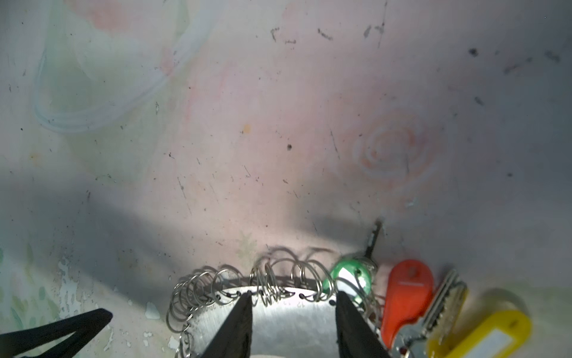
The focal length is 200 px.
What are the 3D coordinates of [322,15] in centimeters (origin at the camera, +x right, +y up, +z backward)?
(1.7, 8.8, -11.0)

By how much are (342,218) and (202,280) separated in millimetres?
124

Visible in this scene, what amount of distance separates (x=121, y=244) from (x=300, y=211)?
18.9cm

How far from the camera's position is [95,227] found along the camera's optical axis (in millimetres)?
210

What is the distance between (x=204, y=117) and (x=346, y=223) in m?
0.119

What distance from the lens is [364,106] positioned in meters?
0.107

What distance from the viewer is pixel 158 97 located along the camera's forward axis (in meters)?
0.159

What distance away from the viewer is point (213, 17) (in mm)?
134

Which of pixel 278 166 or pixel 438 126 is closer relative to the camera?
pixel 438 126

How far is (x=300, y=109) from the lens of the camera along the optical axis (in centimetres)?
12.0

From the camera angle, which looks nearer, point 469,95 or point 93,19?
point 469,95

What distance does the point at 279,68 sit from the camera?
12.2 centimetres

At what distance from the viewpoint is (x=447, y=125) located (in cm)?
9.6

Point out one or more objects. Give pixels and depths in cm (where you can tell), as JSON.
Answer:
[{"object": "orange-red tag", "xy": [405, 294], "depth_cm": 10.8}, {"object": "band", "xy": [290, 328]}]

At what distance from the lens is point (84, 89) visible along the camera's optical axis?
19.1 cm

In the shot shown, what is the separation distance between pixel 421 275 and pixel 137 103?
0.233m

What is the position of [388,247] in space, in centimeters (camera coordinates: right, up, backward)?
(5.4, -3.1, -11.1)

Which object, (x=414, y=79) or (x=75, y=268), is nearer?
(x=414, y=79)
